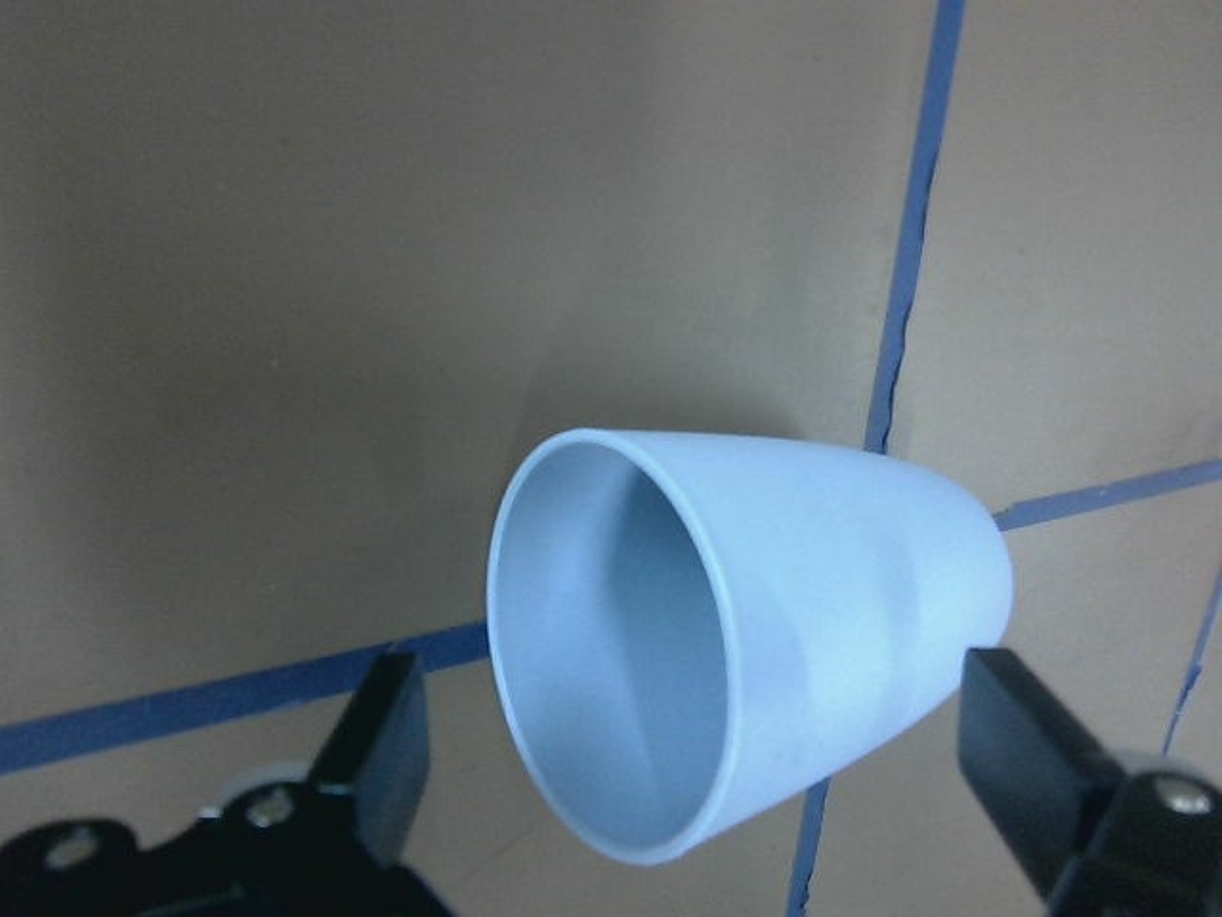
Does the cup have a width larger than 10 centimeters? Answer yes or no. No
What is the length of the cup at its widest or tallest, whichever is longer? That's around 11.0 centimeters.
How much distance separates the camera from the cup? The depth is 13.8 centimeters.
